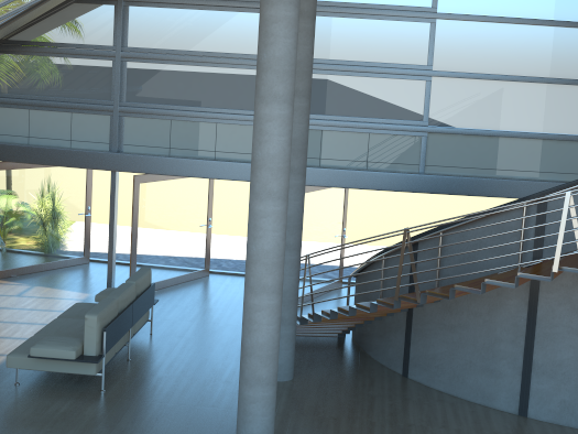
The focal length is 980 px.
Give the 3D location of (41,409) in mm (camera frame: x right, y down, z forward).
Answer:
(-2667, 2067, 10593)

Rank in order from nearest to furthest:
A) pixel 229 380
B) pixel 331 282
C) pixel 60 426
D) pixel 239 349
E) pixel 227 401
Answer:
1. pixel 60 426
2. pixel 227 401
3. pixel 229 380
4. pixel 239 349
5. pixel 331 282

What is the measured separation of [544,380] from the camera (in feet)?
36.4

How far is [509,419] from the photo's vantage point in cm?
1116

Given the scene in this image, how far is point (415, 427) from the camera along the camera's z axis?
35.1ft

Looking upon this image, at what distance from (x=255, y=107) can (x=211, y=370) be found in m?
4.24

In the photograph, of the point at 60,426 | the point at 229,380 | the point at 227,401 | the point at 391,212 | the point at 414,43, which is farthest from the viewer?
the point at 391,212

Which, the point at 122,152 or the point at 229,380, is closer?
the point at 229,380

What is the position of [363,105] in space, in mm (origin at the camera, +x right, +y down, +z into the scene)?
(1188, -1774, 15431)

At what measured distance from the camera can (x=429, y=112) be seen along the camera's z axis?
50.6 ft

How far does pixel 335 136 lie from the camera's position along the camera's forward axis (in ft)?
50.9

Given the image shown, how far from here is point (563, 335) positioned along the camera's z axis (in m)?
10.9

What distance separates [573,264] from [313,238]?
6769 millimetres

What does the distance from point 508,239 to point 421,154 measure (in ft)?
14.8

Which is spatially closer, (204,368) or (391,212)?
(204,368)

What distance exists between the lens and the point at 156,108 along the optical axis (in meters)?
15.8

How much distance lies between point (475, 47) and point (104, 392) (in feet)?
26.1

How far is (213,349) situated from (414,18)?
19.9 feet

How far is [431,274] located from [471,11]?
5.17 metres

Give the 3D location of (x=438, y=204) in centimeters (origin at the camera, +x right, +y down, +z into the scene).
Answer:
(453, -39, 2953)

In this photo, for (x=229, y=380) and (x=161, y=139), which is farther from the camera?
(x=161, y=139)

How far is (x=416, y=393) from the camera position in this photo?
38.9 ft

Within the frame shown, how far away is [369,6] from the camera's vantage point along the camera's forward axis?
15173mm
